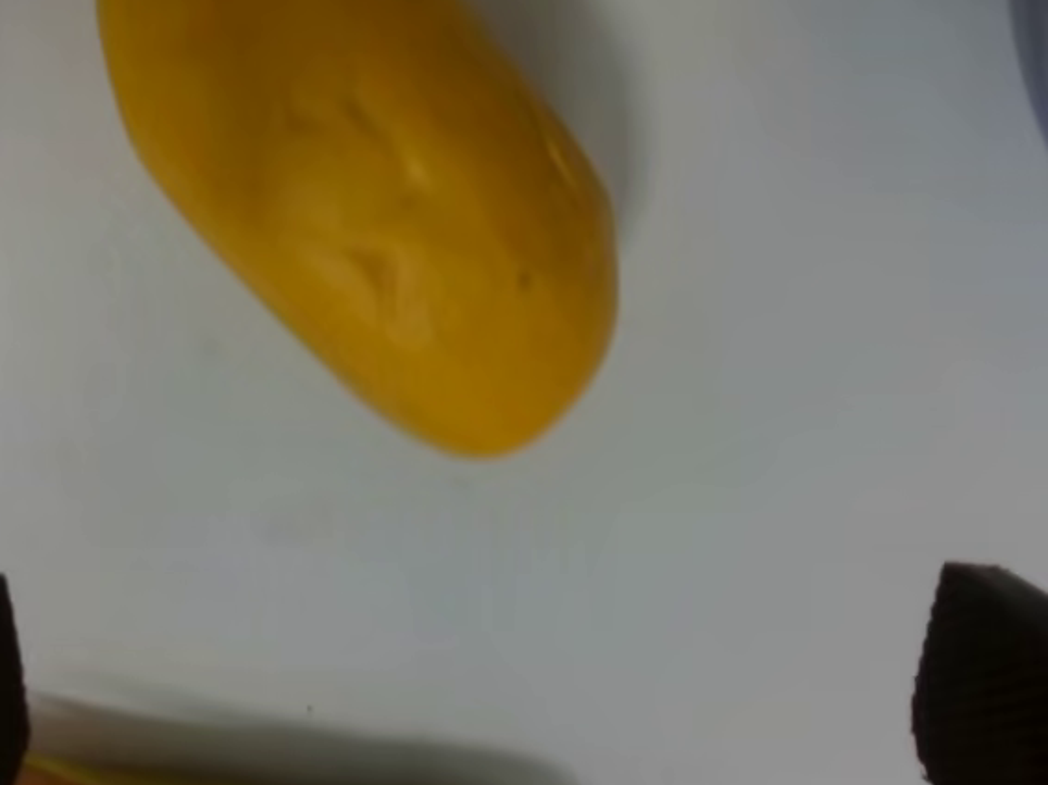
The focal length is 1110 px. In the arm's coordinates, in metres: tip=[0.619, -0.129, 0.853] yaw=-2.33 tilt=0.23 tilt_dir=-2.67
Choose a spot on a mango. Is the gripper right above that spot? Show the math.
Mango: pixel (321, 104)
Going straight down, the gripper lands at: (392, 395)
Gap right in the picture ≈ -0.008 m
Gap up in the picture ≈ 0.045 m
Picture right, in the arm's axes = (cos(yaw), sin(yaw)) = (cos(-2.33), sin(-2.33)) = (-0.688, -0.725)
Picture up, in the arm's axes = (-sin(yaw), cos(yaw)) = (0.725, -0.688)
Move = gap right · picture right + gap up · picture up = -0.008 · (-0.688, -0.725) + 0.045 · (0.725, -0.688) = (0.038, -0.025) m
New position = tip + move = (0.619, -0.129) + (0.038, -0.025) = (0.657, -0.154) m
Distance to move = √(0.038² + (-0.025)²) = 0.045 m
Lined up (within 0.02 m)? 0.045 ≥ 0.02, so no
